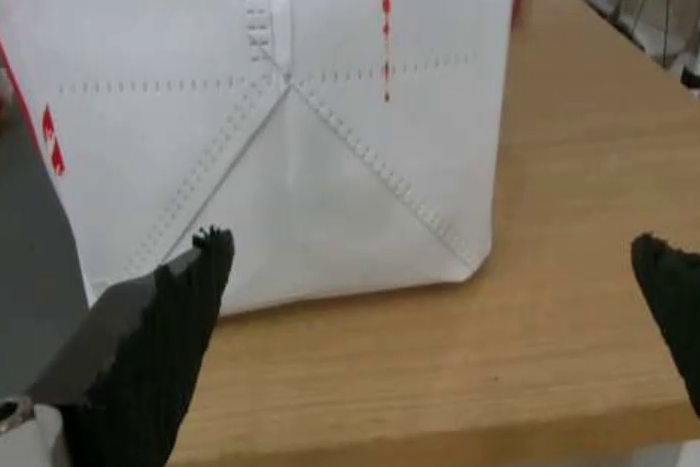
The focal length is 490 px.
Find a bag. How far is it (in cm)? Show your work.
Location: (268, 64)
Opposite edges: (22, 100), (501, 100)
Apparent span = 501 − 22 = 479 px
Real span ≈ 21.0 cm
Depth = focal length × real span / apparent span = 490 × 21.0 / 479 = 21.5 cm
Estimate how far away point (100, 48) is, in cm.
18.9
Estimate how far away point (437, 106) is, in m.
0.22
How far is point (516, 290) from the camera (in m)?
0.27
